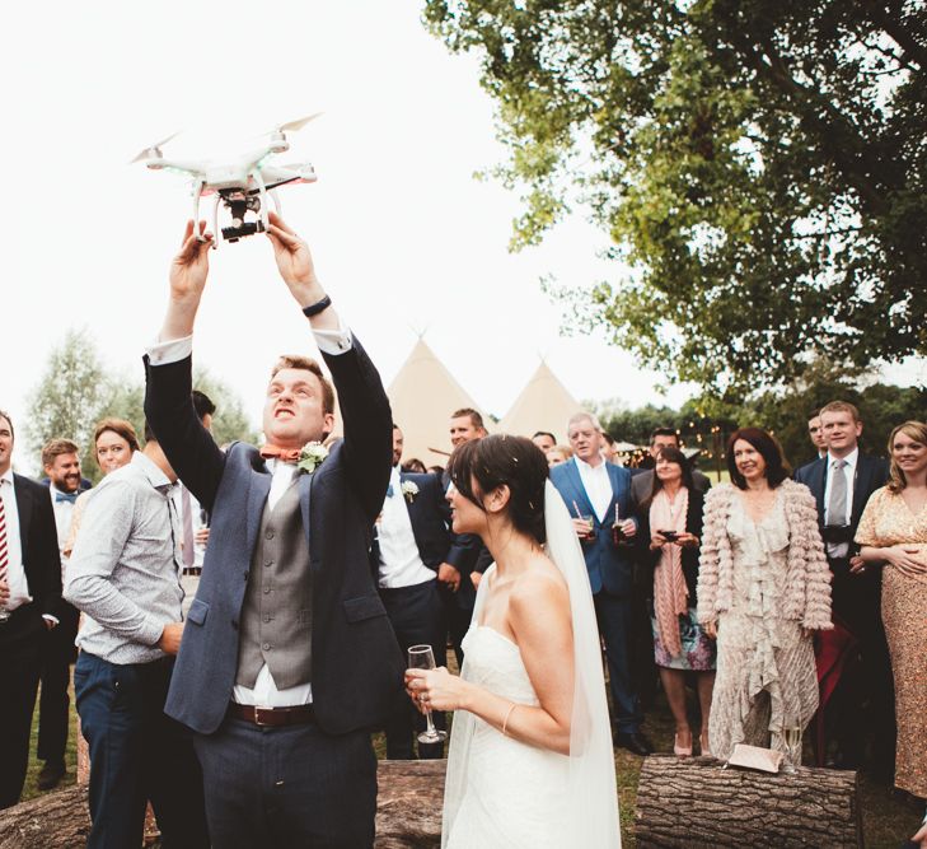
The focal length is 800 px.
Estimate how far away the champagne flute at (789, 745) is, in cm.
485.9
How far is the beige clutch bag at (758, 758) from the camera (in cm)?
387.1
